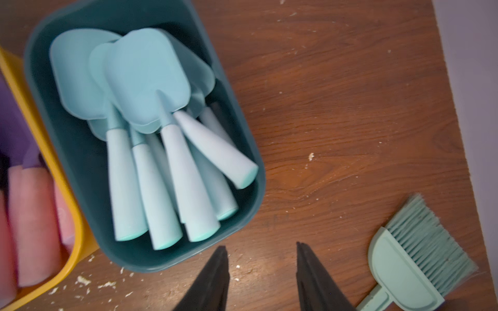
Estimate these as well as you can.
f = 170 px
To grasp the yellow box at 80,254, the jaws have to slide left.
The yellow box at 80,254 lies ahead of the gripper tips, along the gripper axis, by 46 mm.
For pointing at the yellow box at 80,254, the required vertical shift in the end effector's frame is down.
